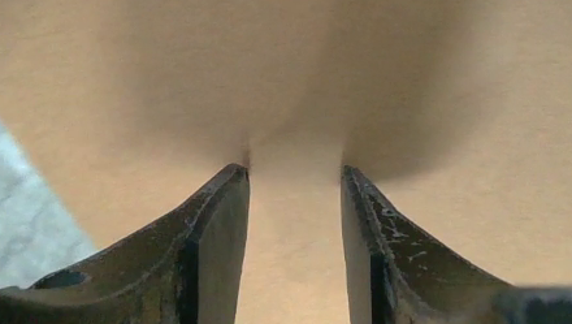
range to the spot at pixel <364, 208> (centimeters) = 11.0
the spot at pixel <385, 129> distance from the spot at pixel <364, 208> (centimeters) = 4.0
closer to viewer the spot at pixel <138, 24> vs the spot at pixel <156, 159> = spot at pixel <138, 24>
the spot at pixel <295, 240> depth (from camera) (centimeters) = 17.3
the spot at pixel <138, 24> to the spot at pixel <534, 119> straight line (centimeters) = 10.1
